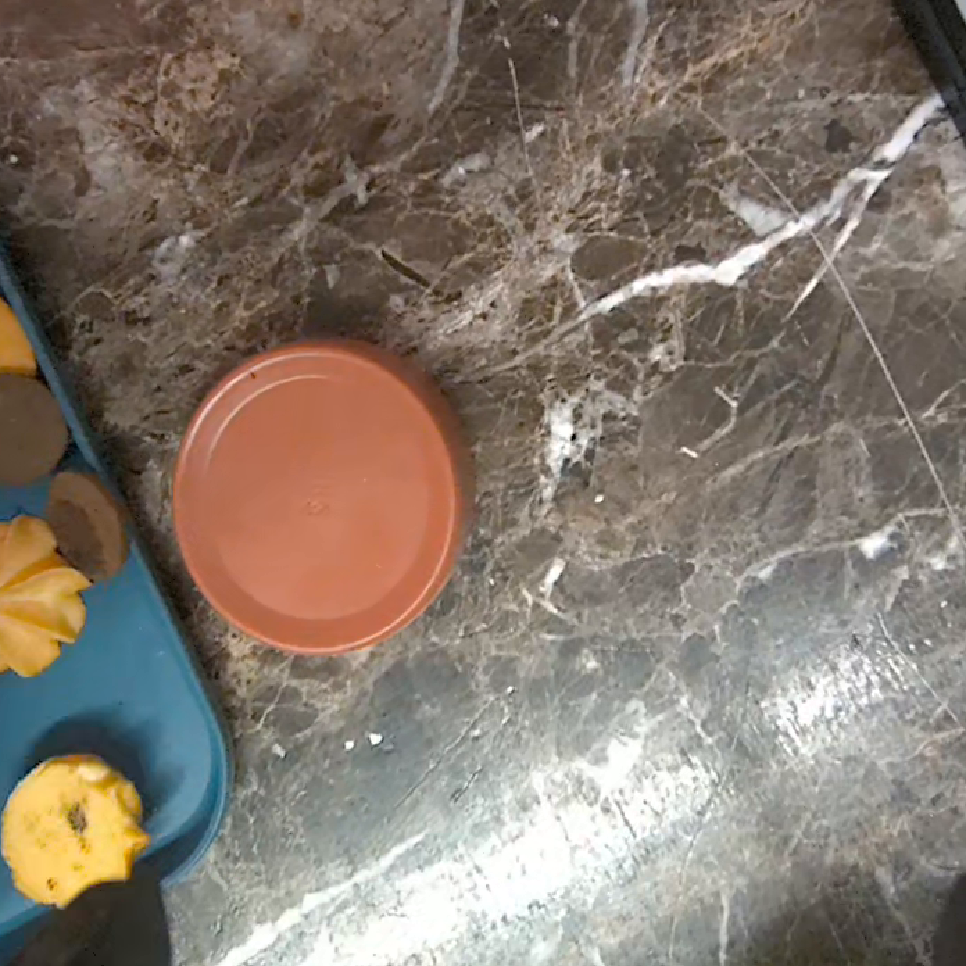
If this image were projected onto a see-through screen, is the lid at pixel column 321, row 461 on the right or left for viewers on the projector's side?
left
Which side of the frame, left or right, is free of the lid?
right
